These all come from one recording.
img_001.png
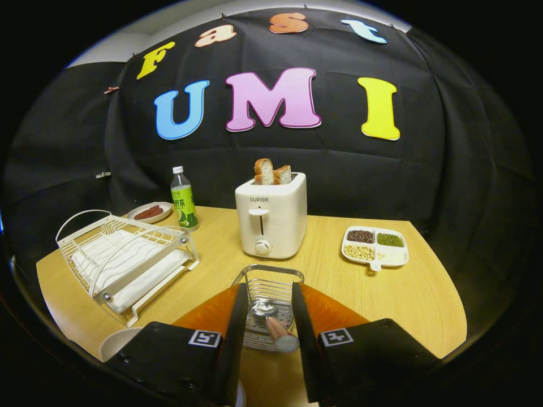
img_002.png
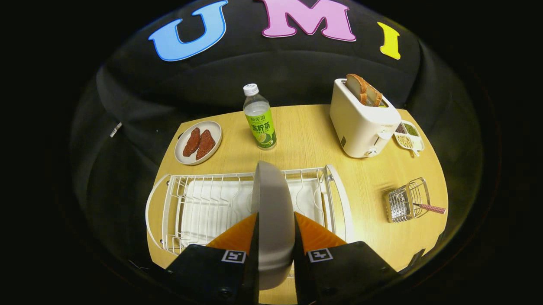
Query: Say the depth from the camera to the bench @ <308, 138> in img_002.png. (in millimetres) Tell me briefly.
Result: I'd estimate 413 millimeters.
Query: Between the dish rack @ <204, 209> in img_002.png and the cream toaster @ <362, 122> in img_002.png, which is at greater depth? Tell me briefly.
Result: Looks like the dish rack.
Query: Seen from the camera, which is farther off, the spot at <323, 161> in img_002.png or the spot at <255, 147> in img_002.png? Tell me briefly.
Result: I think the spot at <255, 147> in img_002.png.
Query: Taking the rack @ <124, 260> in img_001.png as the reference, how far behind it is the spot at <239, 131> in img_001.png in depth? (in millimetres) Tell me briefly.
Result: Roughly 305 millimeters farther from the camera.
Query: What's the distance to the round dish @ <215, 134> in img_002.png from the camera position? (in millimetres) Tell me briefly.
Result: Approximately 457 millimeters.
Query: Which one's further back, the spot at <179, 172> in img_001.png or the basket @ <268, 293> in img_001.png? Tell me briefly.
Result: That's the spot at <179, 172> in img_001.png.
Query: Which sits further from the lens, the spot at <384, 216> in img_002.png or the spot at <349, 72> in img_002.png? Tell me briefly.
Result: I'd go with the spot at <349, 72> in img_002.png.
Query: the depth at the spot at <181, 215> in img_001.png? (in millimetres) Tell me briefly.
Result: Close to 481 millimeters.
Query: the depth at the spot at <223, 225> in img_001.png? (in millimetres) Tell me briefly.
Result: The spot at <223, 225> in img_001.png sits about 547 millimeters away.
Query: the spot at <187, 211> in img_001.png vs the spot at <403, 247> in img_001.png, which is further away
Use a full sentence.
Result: The spot at <187, 211> in img_001.png is the more distant one.
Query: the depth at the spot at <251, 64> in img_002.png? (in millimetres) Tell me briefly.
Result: It's 399 millimeters away.
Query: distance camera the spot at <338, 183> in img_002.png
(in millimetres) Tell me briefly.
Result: Approximately 200 millimeters.
